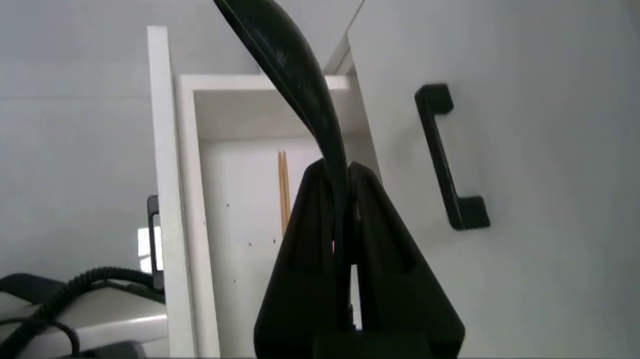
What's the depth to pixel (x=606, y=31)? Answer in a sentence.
The z-distance from the camera to pixel (x=606, y=31) is 0.141 m.
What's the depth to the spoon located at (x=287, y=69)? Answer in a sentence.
The z-distance from the camera to the spoon located at (x=287, y=69) is 0.085 m.
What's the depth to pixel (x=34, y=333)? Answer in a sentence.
The z-distance from the camera to pixel (x=34, y=333) is 0.442 m.
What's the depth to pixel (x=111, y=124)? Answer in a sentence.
The z-distance from the camera to pixel (x=111, y=124) is 0.776 m.
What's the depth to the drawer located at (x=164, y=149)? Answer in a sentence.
The z-distance from the camera to the drawer located at (x=164, y=149) is 0.278 m.
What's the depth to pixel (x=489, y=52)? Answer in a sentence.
The z-distance from the camera to pixel (x=489, y=52) is 0.199 m.
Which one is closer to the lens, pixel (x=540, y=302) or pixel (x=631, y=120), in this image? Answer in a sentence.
Between pixel (x=540, y=302) and pixel (x=631, y=120), the one that comes first in depth is pixel (x=631, y=120).
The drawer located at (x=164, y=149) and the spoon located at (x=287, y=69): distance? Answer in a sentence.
From the drawer located at (x=164, y=149) to the spoon located at (x=287, y=69) it is 0.228 m.
